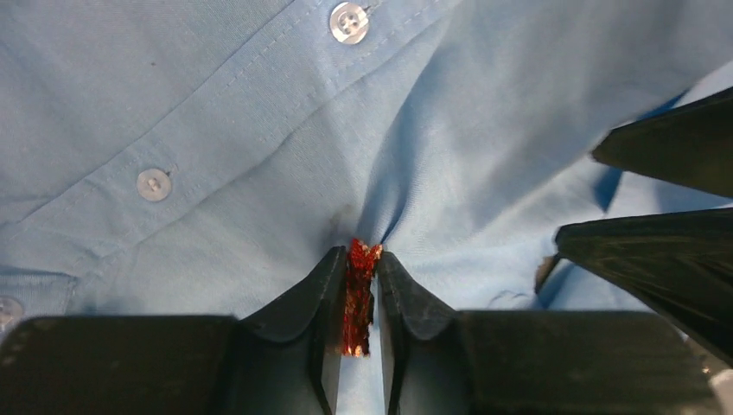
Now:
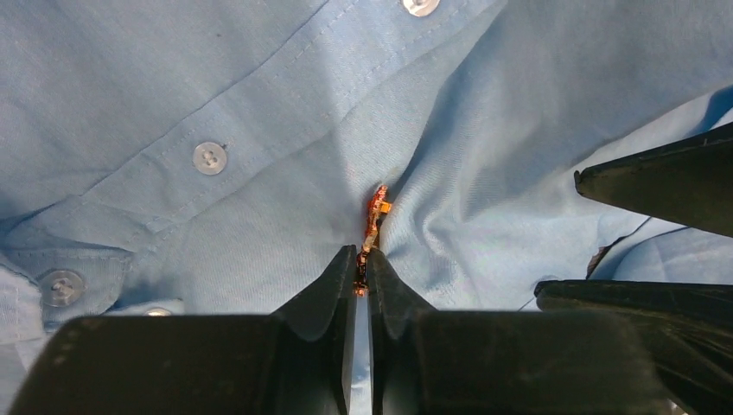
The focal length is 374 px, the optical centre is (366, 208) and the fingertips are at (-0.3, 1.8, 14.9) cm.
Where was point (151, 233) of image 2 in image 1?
[97, 257]
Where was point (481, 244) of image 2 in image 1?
[445, 274]
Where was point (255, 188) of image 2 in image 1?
[202, 216]
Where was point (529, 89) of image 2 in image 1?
[475, 123]
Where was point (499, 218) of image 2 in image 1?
[458, 246]
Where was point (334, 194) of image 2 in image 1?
[285, 225]
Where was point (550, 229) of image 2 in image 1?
[503, 248]
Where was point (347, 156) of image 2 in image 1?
[288, 185]
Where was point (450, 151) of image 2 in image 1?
[404, 187]
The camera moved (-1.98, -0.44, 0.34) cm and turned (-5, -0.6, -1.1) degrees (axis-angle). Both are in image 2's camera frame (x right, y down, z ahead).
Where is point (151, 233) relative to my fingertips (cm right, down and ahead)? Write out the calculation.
Match in image 1: (97, 257)
Lens distortion: small
Without the rotation = (97, 257) rotated by (5, 0.6, 1.1) degrees = (104, 219)
Shift in x = 104 - 151 = -47 px
Pixels from centre = 104 - 366 = -262 px
Depth = (focal length · move right - pixels from centre · move ahead) / shift = (374 · (-1.98) - (-262) · 0.34) / (-47) = (-740.52 - (-89.08)) / (-47) = -651.44 / (-47) = 13.9 cm
Right of the camera = (x - centre x) · depth / focal length = (151 - 366) · 13.9 / 374 = -8.0 cm
Down from the camera = (y - centre y) · depth / focal length = (233 - 208) · 13.9 / 374 = 0.9 cm
Offset = (right, down, depth) - fingertips = (-8.0, 0.9, 13.9) - (-0.3, 1.8, 14.9) = (-7.7, -0.9, -1.0) cm
Would the fingertips close on that exact spot? no
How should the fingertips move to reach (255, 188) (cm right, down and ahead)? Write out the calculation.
Match in image 1: (202, 216)
Lens distortion: small
Without the rotation = (202, 216) rotated by (5, 0.6, 1.1) degrees = (206, 180)
Shift in x = 206 - 255 = -49 px
Pixels from centre = 206 - 366 = -160 px
Depth = (focal length · move right - pixels from centre · move ahead) / shift = (374 · (-1.98) - (-160) · 0.34) / (-49) = (-740.52 - (-54.4)) / (-49) = -686.12 / (-49) = 14.0 cm
Right of the camera = (x - centre x) · depth / focal length = (255 - 366) · 14.0 / 374 = -4.2 cm
Down from the camera = (y - centre y) · depth / focal length = (188 - 208) · 14.0 / 374 = -0.7 cm
Offset = (right, down, depth) - fingertips = (-4.2, -0.7, 14.0) - (-0.3, 1.8, 14.9) = (-3.9, -2.5, -0.9) cm
Would the fingertips close on that exact spot? no
